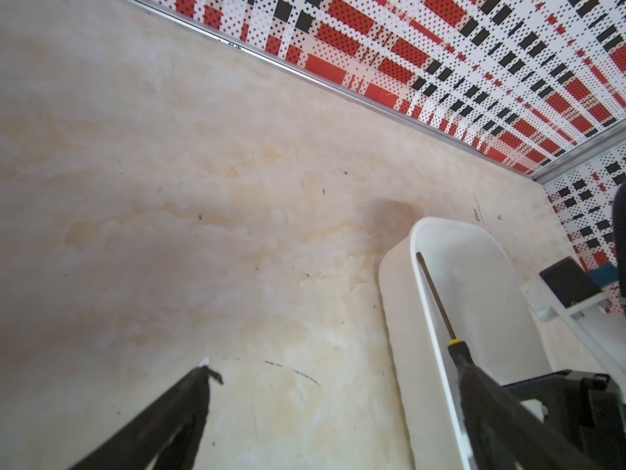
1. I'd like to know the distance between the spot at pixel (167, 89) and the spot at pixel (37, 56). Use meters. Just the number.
0.090
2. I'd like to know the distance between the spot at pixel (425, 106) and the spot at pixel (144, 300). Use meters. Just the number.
0.513
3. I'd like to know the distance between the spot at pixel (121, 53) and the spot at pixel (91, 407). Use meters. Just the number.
0.284
